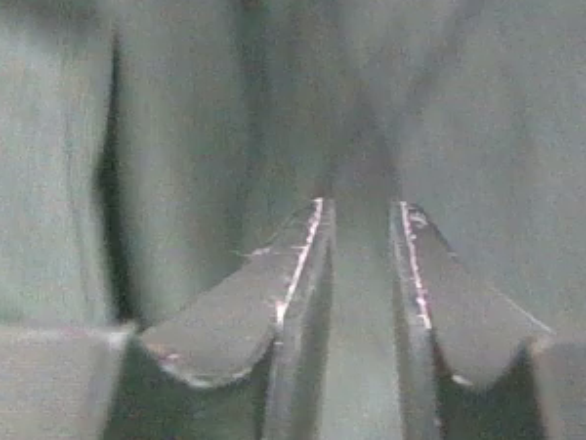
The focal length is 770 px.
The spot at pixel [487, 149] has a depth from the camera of 165 mm.
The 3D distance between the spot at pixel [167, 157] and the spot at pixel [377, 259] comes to 54 mm.
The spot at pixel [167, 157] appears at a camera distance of 174 mm.
